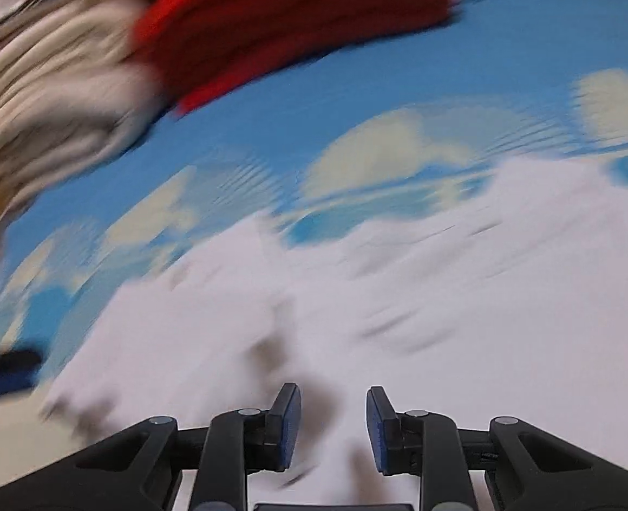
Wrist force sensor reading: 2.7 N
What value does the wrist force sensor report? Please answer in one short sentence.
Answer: The wrist force sensor reports 2.7 N.
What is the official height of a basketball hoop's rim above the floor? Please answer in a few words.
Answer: 10 feet (about 3.05 metres)
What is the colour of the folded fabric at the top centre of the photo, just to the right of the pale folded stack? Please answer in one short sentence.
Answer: The folded fabric is red.
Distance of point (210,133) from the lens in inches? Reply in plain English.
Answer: The camera is 24.0 inches from point (210,133).
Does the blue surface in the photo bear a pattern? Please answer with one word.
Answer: Yes
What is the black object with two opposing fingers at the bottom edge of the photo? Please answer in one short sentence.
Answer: It is a gripper.
